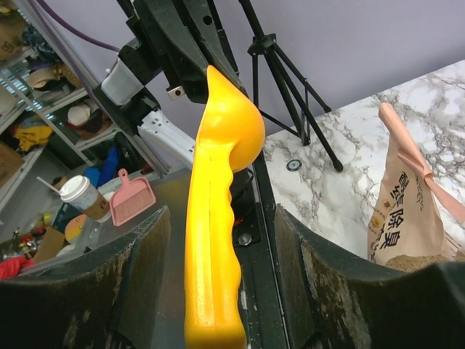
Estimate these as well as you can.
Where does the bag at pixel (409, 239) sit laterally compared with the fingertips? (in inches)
7.1 inches right.

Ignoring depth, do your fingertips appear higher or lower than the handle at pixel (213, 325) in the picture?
Higher.

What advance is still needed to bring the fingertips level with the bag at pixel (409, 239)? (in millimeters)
Roughly 50 millimeters.

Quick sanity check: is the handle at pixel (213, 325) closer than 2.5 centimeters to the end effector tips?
No.

